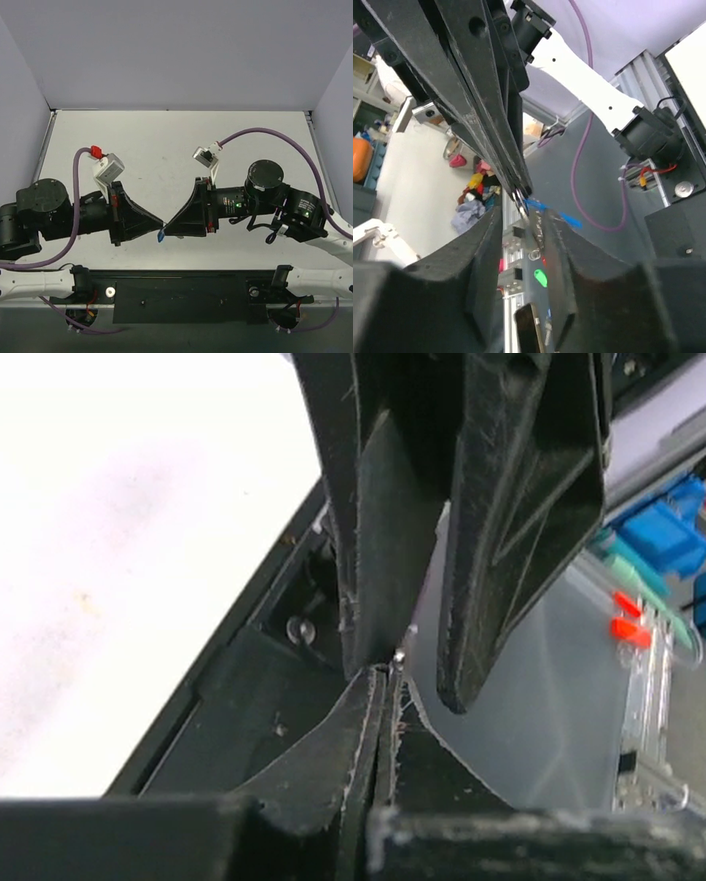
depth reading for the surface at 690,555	41.5 inches
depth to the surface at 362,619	6.2 inches
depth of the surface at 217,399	28.0 inches
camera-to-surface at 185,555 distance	24.3 inches
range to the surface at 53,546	22.0 inches
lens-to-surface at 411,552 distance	6.9 inches
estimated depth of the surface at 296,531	27.2 inches
